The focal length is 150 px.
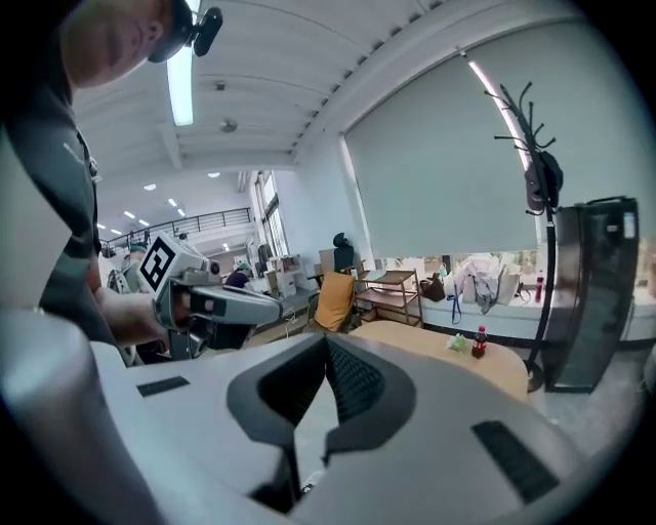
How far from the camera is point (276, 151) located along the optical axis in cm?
239.9

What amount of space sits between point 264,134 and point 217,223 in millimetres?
4821

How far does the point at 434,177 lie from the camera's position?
1.157 metres

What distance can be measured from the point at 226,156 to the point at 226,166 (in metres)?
0.188

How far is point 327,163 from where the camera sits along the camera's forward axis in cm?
198.3

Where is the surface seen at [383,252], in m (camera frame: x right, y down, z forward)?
(0.700, -0.085, 1.876)

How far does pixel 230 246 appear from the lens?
218.28 inches

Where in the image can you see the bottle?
[480, 342]

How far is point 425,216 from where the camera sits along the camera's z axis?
133.4 cm

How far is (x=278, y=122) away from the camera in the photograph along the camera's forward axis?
1688 millimetres

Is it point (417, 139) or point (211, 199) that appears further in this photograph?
point (211, 199)

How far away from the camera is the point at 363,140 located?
64.04 inches

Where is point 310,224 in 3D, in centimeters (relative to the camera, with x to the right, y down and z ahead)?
(-32.7, -64.5, 275.1)

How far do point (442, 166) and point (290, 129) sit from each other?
2.144 meters

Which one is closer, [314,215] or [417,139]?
[417,139]

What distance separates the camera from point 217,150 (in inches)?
71.21

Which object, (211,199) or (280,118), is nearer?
(280,118)

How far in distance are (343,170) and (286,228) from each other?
2.346 m
